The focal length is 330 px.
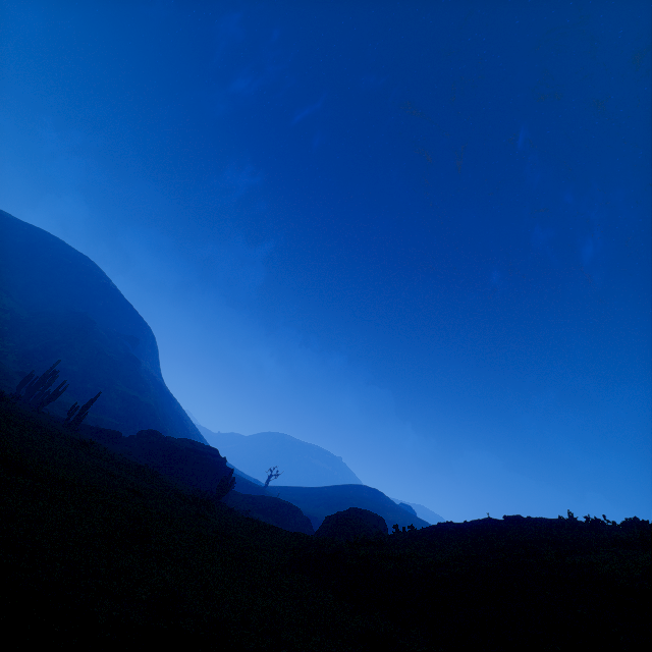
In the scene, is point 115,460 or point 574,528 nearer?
point 574,528

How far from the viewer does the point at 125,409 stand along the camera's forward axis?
68.3m

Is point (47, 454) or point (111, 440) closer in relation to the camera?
point (47, 454)

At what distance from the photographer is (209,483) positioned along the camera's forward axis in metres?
40.7

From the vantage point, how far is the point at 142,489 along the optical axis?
40.5ft

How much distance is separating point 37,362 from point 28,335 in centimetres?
876

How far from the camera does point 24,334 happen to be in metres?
66.5

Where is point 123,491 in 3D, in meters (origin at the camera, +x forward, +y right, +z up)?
(10.23, -6.34, -5.19)

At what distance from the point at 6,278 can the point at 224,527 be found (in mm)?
100428

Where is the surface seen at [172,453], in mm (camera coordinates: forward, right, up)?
(38312, -18019, -15026)

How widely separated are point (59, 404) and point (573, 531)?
6283 cm

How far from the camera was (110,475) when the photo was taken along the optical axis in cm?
1233

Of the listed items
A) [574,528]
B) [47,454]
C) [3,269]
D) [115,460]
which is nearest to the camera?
[47,454]

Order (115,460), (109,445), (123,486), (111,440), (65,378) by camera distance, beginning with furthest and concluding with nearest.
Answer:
(65,378), (111,440), (109,445), (115,460), (123,486)

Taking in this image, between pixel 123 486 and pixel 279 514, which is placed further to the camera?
pixel 279 514

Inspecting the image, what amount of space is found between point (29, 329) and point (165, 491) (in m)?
75.3

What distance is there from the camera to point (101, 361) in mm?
75188

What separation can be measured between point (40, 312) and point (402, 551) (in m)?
97.2

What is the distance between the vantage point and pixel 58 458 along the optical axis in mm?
10164

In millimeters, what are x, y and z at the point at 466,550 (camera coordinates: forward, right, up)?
(11133, 4784, -7671)

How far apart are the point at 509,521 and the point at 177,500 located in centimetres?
1408

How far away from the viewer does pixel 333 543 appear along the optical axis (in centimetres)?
1227

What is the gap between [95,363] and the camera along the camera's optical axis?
73125mm
